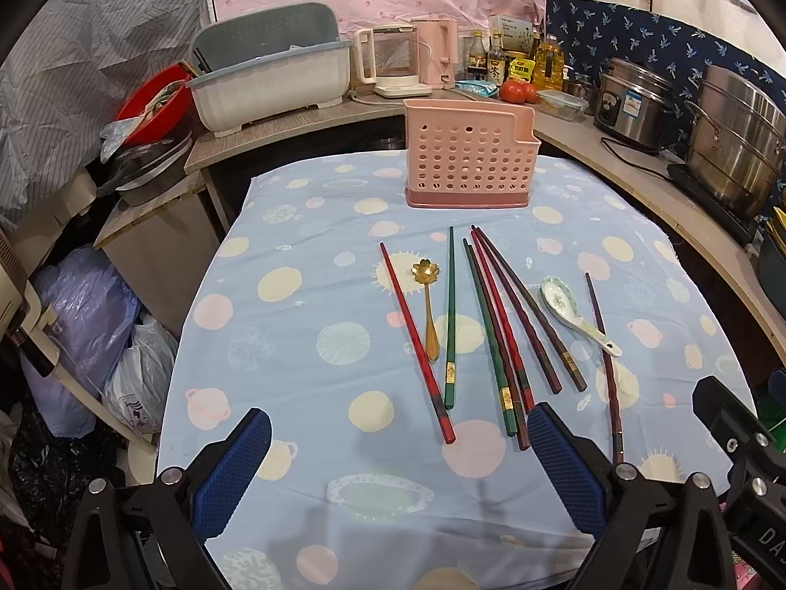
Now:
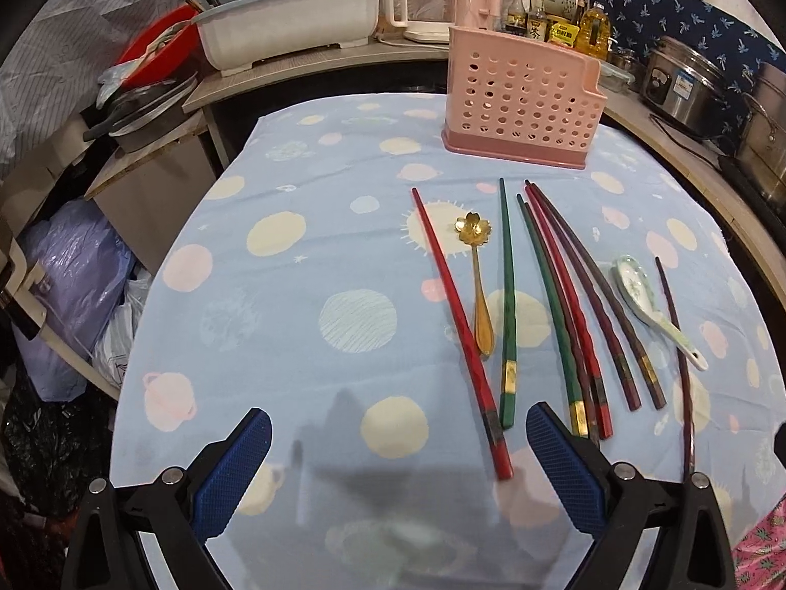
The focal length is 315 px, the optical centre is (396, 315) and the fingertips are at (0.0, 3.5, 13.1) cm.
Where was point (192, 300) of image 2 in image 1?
[220, 336]
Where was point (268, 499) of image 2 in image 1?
[286, 466]
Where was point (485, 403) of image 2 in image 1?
[432, 392]
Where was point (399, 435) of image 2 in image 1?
[374, 416]
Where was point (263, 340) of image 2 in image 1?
[277, 361]
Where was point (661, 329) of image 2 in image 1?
[581, 331]
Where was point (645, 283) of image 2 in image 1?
[569, 296]
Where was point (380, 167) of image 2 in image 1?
[355, 227]
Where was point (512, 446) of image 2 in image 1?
[454, 420]
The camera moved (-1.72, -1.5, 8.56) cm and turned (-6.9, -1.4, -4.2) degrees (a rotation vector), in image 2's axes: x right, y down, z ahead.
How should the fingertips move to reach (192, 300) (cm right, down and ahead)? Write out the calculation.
Same point in image 1: (220, 336)
Lens distortion: too large to triangulate
Depth by eye ≈ 20.5 cm
Right of the camera ≈ -15.7 cm
Down from the camera ≈ -1.2 cm
Offset = (right, down, depth) - fingertips = (-15.7, -1.2, 20.5) - (0.0, 3.5, 13.1) = (-15.7, -4.7, 7.4) cm
If I closed now, would that point be between the fingertips? no
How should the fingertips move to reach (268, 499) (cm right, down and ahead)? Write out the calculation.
Same point in image 1: (286, 466)
Lens distortion: too large to triangulate
Depth by eye ≈ 13.6 cm
Right of the camera ≈ -6.8 cm
Down from the camera ≈ 9.8 cm
Offset = (right, down, depth) - fingertips = (-6.8, 9.8, 13.6) - (0.0, 3.5, 13.1) = (-6.8, 6.3, 0.5) cm
If I closed now, would that point be between the fingertips? no
